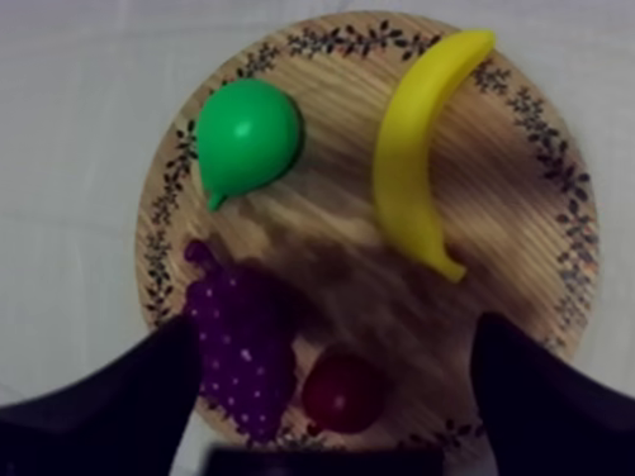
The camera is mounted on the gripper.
Prompt: What depth would a depth sensor at the camera report for the surface at (44, 282)? Round it. Say it as you would aloud.
Response: Thirty-eight centimetres

Prompt: How far is the surface at (273, 27) from me, looking through this camera? Round it. Say it as you would aloud.
Response: Thirty-three centimetres

Prompt: How far off is the surface at (454, 38) from whoever took this picture? Round it. Say it as you would aloud.
Response: Twenty-six centimetres

Prompt: Hey, which is nearer the camera, the surface at (491, 217) or the surface at (170, 275)?
Response: The surface at (491, 217)

Prompt: Please tell me whether the surface at (529, 201) or the surface at (131, 86) is farther from the camera.
Response: The surface at (131, 86)

